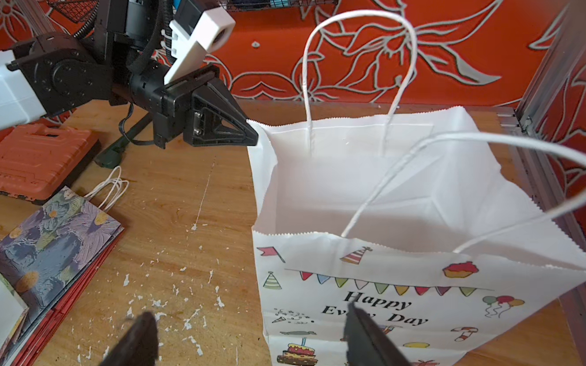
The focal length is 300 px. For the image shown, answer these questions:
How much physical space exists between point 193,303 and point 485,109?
700 millimetres

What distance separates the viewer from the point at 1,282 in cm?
43.4

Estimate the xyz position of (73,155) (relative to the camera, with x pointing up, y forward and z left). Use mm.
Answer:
(59, 629, 519)

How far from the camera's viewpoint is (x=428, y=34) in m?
0.62

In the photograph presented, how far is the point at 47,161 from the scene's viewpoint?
617mm

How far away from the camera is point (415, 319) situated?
27.1 cm

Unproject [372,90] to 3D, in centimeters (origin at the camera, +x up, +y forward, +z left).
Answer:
(20.9, 72.8, -18.4)

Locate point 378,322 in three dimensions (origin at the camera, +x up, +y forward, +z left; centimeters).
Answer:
(-11.1, 27.9, -7.1)

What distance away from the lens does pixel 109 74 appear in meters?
0.29

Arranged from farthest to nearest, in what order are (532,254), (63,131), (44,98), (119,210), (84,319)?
(63,131) → (119,210) → (84,319) → (44,98) → (532,254)

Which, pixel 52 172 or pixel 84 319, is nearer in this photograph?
pixel 84 319

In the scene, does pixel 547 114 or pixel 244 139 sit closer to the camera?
pixel 244 139

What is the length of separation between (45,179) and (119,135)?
0.20m

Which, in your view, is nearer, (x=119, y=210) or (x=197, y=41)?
(x=197, y=41)

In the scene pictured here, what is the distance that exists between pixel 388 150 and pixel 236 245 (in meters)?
0.31

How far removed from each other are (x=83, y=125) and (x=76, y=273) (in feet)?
1.64

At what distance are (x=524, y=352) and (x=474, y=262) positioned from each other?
309 millimetres

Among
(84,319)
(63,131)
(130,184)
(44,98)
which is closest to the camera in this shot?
(44,98)

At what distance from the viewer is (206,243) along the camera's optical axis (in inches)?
20.78

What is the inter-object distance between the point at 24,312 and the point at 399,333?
51.4 centimetres

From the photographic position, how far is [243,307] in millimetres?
459

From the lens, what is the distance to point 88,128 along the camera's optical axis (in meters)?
0.77

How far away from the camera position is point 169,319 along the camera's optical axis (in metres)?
0.45
